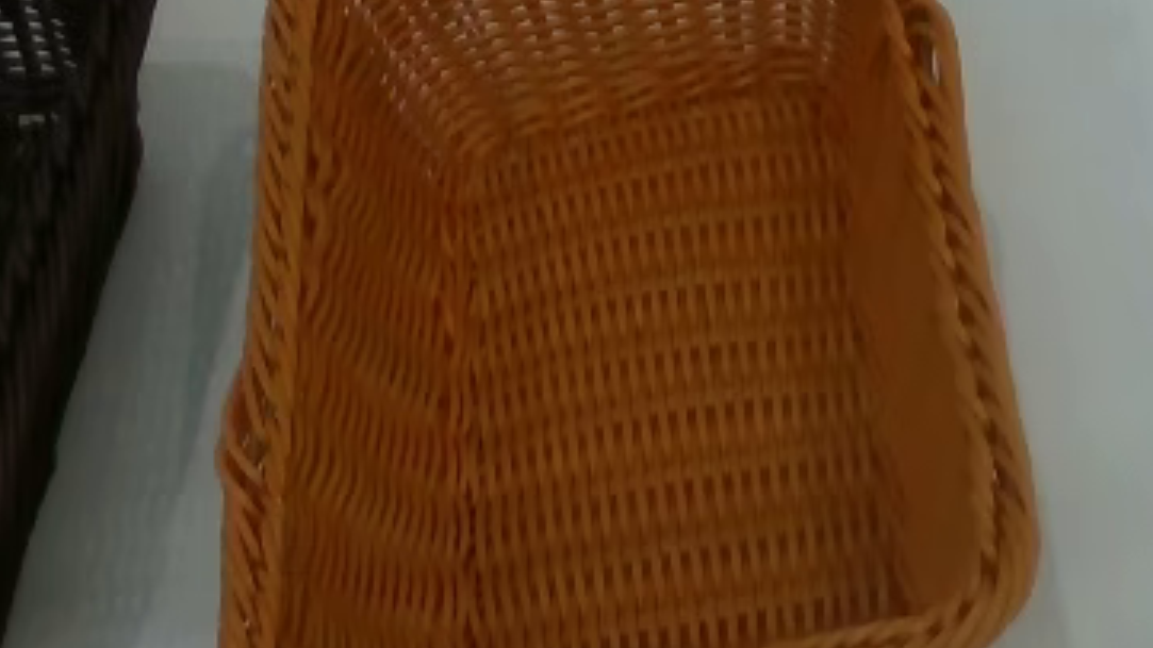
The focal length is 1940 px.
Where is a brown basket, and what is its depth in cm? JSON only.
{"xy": [605, 285], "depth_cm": 60.8}
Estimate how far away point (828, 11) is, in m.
0.613
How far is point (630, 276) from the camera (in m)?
0.608
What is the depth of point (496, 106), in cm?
64.4
